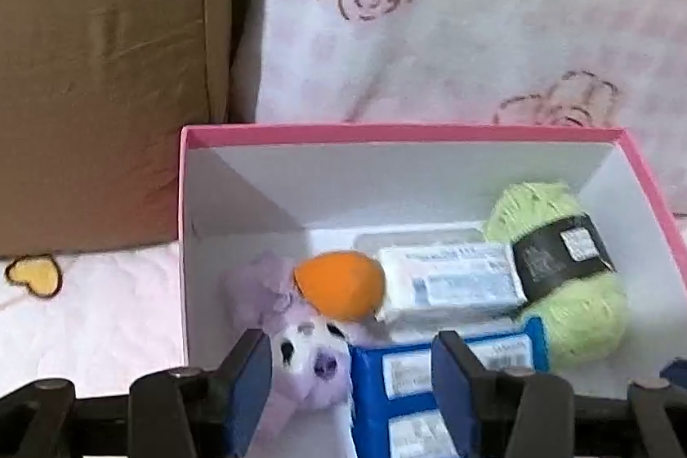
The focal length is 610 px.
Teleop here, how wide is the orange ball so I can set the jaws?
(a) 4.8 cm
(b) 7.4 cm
(a)
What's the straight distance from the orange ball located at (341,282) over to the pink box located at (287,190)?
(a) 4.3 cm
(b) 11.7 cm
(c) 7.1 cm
(c)
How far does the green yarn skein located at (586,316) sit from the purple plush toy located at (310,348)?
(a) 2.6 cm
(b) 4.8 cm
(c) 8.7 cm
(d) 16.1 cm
(d)
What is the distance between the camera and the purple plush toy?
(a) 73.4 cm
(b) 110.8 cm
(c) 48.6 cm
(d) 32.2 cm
(d)
